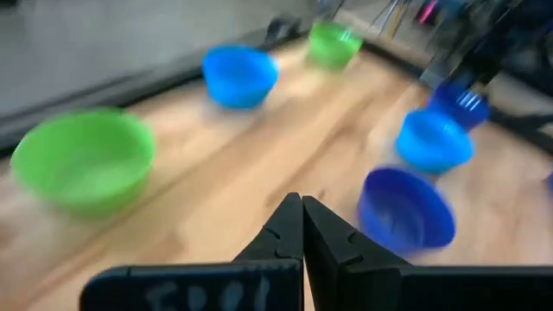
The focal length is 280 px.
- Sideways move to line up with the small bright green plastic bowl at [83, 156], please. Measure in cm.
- It's 21.9 cm left.
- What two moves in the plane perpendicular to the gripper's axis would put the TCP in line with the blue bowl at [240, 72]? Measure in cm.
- Shift 7.1 cm left and 3.1 cm up.
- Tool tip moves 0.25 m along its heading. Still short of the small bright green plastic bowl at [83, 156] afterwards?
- No
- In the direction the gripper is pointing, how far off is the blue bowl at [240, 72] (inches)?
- Roughly 14.0 in ahead of the tips.
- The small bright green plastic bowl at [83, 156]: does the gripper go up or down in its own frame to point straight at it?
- The gripper should go down.
